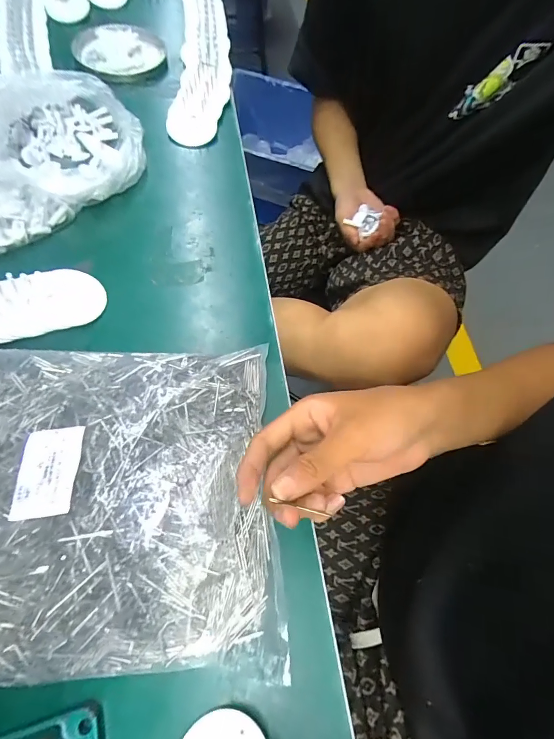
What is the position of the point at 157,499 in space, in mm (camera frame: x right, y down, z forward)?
(-87, 95, 267)

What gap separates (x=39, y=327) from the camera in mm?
333

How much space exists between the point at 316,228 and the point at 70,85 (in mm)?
387

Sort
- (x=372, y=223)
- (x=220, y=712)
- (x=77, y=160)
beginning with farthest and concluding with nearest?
(x=372, y=223), (x=77, y=160), (x=220, y=712)

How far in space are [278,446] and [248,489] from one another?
0.036 metres

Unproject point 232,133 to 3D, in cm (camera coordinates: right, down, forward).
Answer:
(-6.0, -31.6, 49.4)

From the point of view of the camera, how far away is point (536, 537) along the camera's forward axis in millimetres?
236

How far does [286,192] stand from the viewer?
127.4 centimetres

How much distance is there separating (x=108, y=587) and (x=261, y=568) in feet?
0.342

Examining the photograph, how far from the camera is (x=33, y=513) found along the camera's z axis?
0.761 ft

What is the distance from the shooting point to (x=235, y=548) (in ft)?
0.906

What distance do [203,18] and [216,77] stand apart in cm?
11.0

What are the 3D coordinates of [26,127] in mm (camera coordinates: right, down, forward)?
(-298, -287, 437)

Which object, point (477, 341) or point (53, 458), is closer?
point (53, 458)

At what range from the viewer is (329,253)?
0.603 meters

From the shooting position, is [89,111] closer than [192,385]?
No

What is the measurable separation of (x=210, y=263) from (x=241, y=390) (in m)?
0.158

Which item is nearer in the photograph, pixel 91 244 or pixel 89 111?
pixel 91 244

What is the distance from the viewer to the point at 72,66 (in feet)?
1.659

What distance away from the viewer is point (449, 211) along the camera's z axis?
1.800 feet

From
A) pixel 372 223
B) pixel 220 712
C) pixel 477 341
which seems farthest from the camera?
pixel 477 341

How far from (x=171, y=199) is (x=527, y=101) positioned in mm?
410

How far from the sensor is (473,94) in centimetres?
43.7
